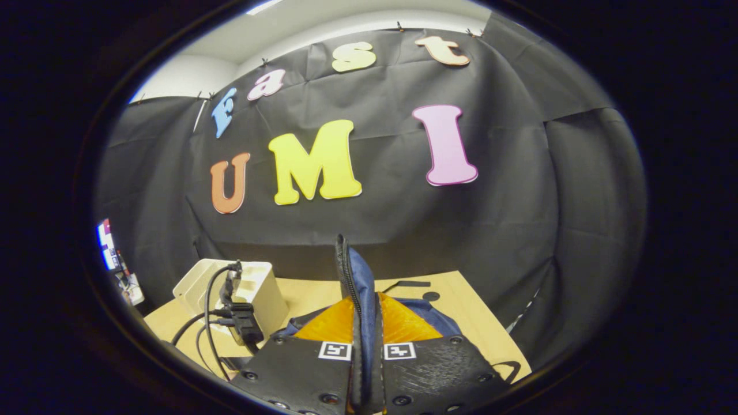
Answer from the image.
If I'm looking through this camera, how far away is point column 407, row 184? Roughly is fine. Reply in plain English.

Point column 407, row 184 lies at roughly 57 centimetres from the camera.

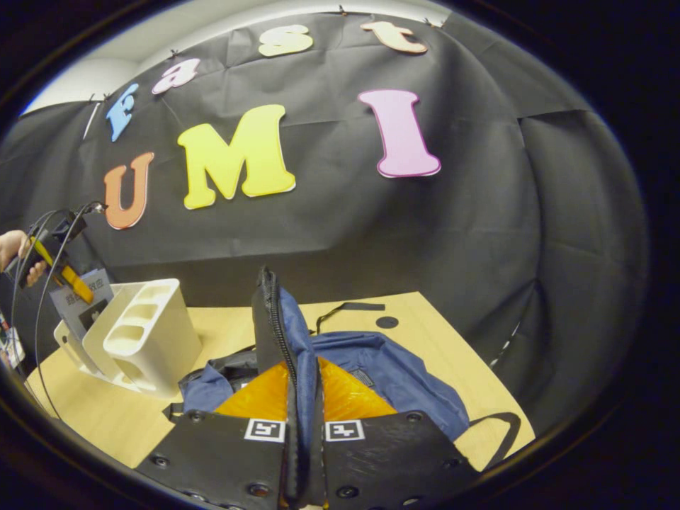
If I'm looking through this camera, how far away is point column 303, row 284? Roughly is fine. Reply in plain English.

Point column 303, row 284 lies at roughly 62 centimetres from the camera.

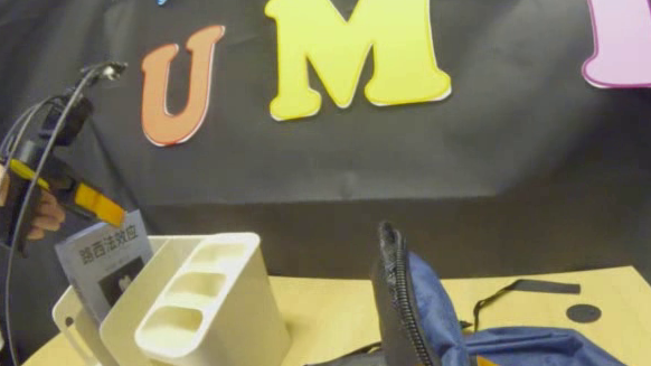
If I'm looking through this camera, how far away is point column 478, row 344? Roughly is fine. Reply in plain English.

Point column 478, row 344 lies at roughly 34 centimetres from the camera.

